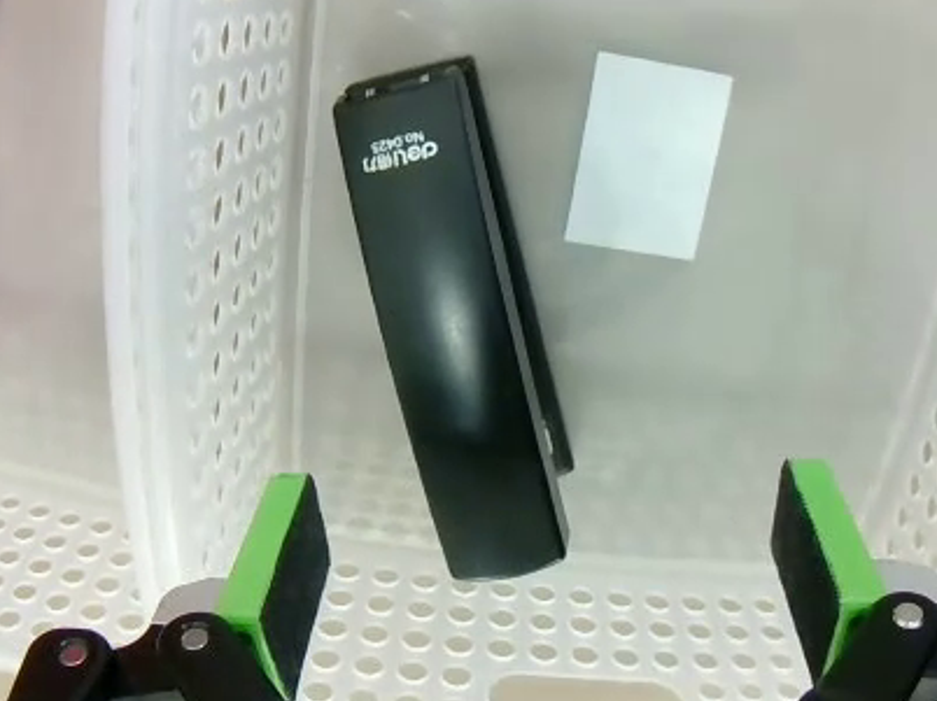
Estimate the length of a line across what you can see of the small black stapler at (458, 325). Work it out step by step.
Real span ≈ 11.6 cm
Edge pixels: (396, 72), (521, 576)
Span in pixels = √((521 − 396)² + (576 − 72)²) = 519 px
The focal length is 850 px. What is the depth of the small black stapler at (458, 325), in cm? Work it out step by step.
Depth = focal length × real span ÷ span in pixels = 850 × 11.6 ÷ 519 = 19.0 cm
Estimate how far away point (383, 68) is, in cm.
20.9
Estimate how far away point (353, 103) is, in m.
0.177
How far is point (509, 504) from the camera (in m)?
0.182
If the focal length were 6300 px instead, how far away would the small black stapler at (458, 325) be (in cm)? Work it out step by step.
Depth = focal length × real span ÷ span in pixels = 6300 × 11.6 ÷ 519 = 140.8 cm
